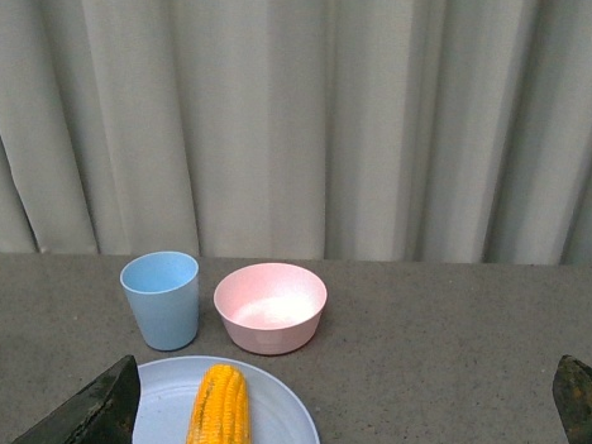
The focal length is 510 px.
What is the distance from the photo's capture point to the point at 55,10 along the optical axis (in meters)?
0.58

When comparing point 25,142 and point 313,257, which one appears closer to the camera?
point 25,142

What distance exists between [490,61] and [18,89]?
1.752ft

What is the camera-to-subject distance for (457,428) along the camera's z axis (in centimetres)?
42.9

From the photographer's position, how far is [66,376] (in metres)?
0.49

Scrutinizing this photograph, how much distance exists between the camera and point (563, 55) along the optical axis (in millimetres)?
581

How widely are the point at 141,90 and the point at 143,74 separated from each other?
19 mm

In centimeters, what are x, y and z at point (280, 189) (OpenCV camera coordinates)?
(-2.0, -4.1, 63.9)

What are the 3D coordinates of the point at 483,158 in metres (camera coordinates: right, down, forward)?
(0.232, -0.078, 0.627)

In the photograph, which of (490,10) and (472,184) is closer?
(490,10)

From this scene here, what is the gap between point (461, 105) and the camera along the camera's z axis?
62.0 centimetres

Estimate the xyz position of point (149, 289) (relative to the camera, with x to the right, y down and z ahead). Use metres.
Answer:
(-0.156, 0.072, 0.534)

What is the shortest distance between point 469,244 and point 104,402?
2.166ft

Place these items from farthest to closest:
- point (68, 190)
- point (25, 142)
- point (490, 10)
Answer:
point (68, 190) → point (25, 142) → point (490, 10)

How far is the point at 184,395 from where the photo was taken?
45.7cm

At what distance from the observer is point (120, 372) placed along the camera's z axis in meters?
0.09

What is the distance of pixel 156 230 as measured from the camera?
26.84 inches

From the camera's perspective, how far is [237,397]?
1.341ft

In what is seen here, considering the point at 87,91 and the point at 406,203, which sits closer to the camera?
the point at 87,91

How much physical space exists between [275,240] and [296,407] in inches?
11.80

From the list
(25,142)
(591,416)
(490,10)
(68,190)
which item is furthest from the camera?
(68,190)

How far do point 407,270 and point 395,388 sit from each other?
222 mm

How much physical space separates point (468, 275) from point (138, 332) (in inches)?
16.43
